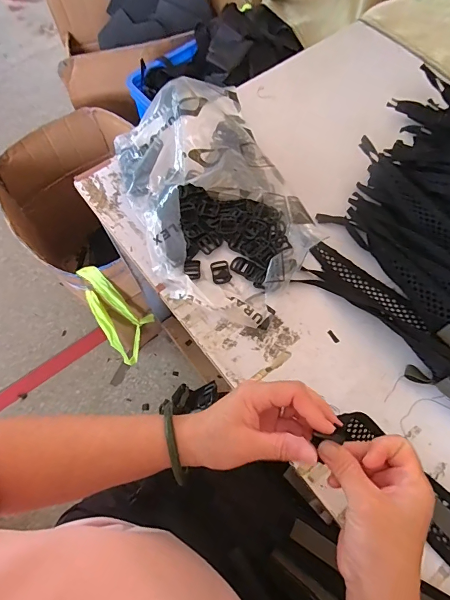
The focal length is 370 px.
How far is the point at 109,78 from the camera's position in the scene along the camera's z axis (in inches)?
42.55

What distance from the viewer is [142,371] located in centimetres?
124.1

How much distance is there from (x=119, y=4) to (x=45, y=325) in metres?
1.113

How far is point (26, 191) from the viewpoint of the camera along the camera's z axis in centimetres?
108.8

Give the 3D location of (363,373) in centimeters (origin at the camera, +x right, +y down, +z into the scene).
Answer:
(17.9, 9.5, 47.8)

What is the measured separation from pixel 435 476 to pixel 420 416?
6.7 cm

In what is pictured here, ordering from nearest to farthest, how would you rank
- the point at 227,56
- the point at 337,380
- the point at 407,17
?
the point at 337,380
the point at 407,17
the point at 227,56

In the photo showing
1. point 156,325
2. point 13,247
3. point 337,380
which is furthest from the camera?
point 13,247

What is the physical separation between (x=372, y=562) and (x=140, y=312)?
35.44 inches

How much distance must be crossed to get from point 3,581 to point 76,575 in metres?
0.046

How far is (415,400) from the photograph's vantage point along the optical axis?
18.01 inches

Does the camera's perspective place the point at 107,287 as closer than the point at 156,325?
Yes

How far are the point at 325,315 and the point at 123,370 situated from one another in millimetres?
903

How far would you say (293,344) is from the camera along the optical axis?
1.631 ft

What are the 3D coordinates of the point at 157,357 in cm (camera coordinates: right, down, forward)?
(-23.0, 19.4, 125.4)

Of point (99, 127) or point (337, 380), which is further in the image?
point (99, 127)

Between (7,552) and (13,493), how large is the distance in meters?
0.099

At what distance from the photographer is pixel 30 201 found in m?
1.115

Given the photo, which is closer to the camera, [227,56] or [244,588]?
[244,588]

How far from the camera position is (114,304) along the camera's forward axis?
0.934m

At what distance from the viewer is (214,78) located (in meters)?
0.955

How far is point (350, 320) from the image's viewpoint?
1.660 ft

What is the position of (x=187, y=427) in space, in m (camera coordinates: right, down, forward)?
(-0.033, 0.112, 0.324)
